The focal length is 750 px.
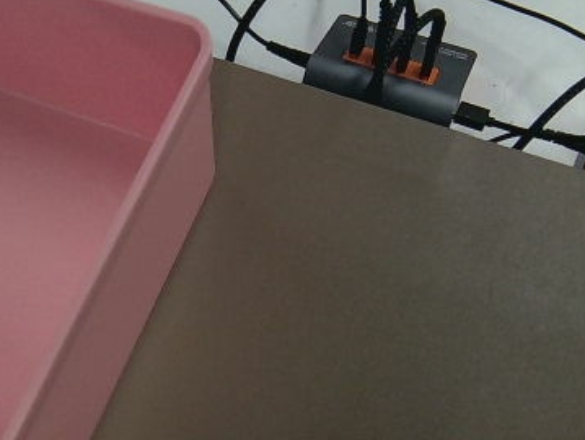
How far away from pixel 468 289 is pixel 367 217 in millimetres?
55

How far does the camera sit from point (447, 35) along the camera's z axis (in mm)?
519

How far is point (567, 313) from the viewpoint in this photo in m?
0.335

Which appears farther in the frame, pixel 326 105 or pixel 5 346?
pixel 326 105

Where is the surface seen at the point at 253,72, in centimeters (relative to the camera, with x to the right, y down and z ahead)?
(-2.0, -7.6, 38.7)

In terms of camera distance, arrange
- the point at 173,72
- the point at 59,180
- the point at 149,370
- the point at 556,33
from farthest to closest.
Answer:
1. the point at 556,33
2. the point at 59,180
3. the point at 149,370
4. the point at 173,72

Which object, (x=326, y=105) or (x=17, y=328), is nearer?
(x=17, y=328)

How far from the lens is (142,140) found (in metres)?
0.370

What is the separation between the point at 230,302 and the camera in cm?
33.9

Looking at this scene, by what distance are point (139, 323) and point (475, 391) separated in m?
0.144

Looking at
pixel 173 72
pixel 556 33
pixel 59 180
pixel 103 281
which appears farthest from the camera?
pixel 556 33

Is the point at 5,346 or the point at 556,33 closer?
the point at 5,346

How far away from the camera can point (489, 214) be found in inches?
13.90

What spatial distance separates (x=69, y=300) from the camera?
0.339 m

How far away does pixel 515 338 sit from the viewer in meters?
0.331

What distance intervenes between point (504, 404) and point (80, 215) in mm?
207

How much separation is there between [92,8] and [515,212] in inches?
8.08

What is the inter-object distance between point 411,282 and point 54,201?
6.81 inches

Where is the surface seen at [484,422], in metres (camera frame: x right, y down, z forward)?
(0.078, 0.083, 0.317)

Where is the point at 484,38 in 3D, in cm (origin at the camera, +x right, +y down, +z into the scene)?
(12.6, -12.0, 51.7)

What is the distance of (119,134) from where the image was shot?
372mm

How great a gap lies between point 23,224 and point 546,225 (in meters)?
0.242

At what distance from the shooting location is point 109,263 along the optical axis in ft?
0.812
